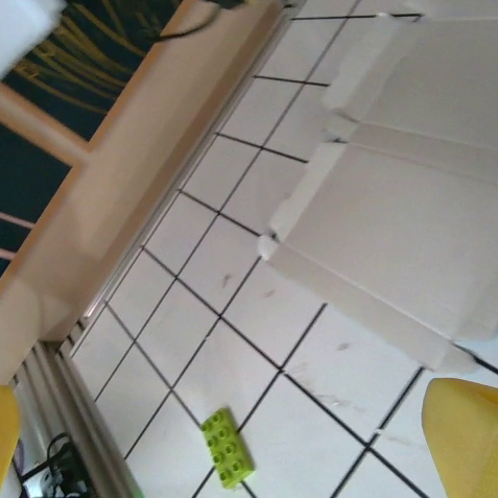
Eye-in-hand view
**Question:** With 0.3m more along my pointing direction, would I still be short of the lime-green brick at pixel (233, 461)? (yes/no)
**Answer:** no

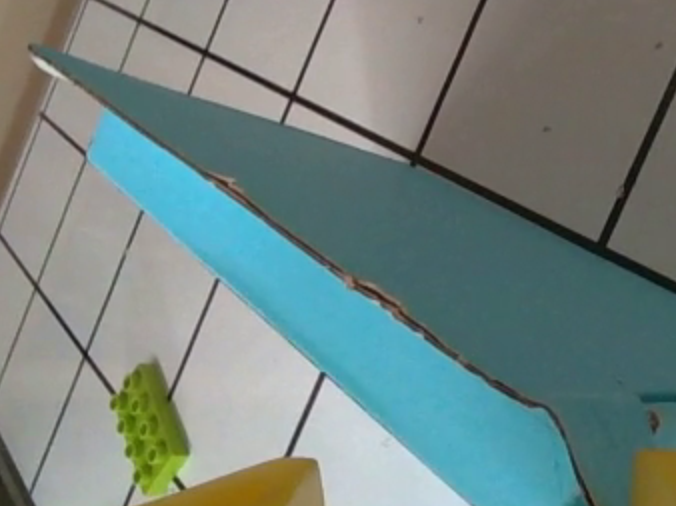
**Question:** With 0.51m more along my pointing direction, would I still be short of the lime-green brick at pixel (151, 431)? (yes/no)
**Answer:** no

